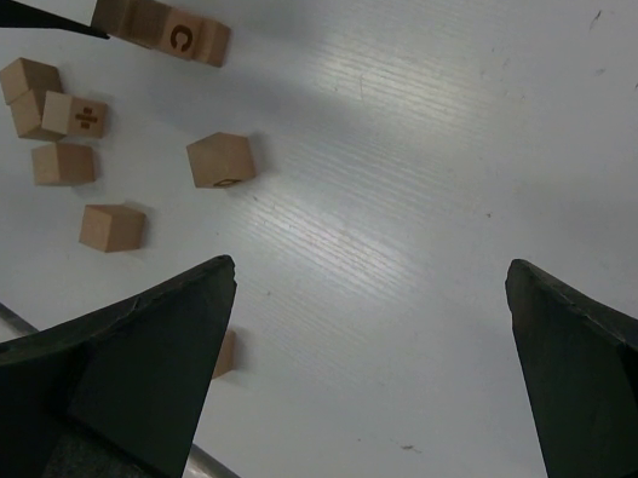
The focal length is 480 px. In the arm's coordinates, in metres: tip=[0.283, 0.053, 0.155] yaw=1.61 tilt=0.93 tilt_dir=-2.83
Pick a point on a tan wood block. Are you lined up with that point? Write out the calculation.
Tan wood block: at (68, 115)
Going straight down, the gripper lands at: (464, 240)
Error right in the image ≈ -0.296 m
Error up in the image ≈ 0.092 m
Image right, in the arm's axes = (cos(yaw), sin(yaw)) = (cos(1.61), sin(1.61)) = (-0.039, 0.999)
Image up, in the arm's axes = (-sin(yaw), cos(yaw)) = (-0.999, -0.039)
Move = error right × image right + error up × image up = -0.296 × (-0.039, 0.999) + 0.092 × (-0.999, -0.039) = (-0.080, -0.299) m
Target = tip + move = (0.283, 0.053) + (-0.080, -0.299) = (0.203, -0.246) m
Length of the move = √((-0.080)² + (-0.299)²) = 0.310 m
Lined up (within 0.02 m)? 0.310 ≥ 0.02, so no
